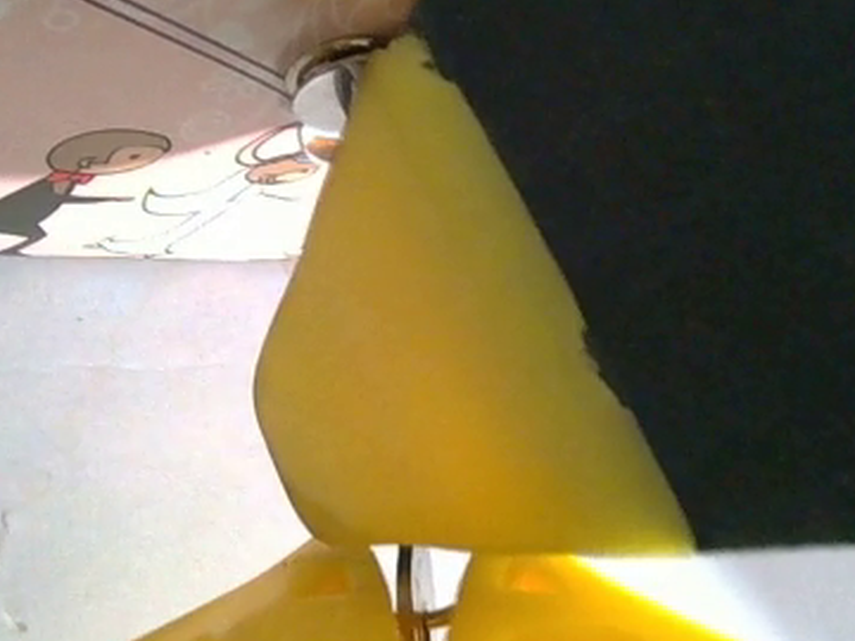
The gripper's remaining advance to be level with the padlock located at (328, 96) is 2.9 cm.
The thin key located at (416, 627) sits 7.3 cm from the camera.
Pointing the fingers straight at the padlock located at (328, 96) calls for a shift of 1.1 cm left and 4.2 cm up.
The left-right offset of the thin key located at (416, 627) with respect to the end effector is 0.1 cm left.
